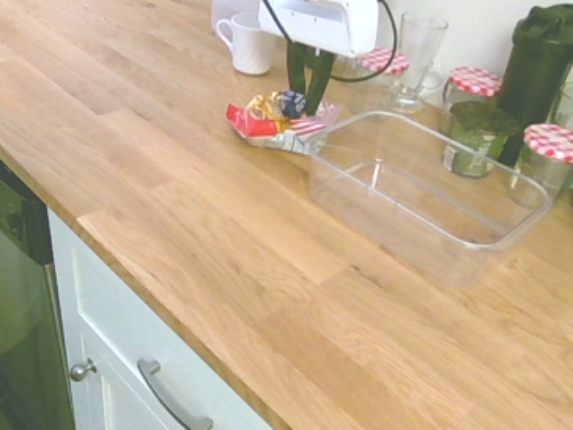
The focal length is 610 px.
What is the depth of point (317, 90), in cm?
83.5
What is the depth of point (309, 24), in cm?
80.0
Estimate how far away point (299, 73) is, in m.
0.864
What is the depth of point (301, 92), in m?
0.881
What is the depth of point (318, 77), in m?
0.823
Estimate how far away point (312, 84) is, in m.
0.834
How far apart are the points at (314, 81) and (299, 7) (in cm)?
9.8
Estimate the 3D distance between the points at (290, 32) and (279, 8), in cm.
3.8
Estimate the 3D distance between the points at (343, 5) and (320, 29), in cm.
5.5
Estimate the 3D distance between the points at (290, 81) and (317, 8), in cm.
11.6
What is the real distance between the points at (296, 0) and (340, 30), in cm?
9.3
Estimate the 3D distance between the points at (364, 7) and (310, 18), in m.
0.084
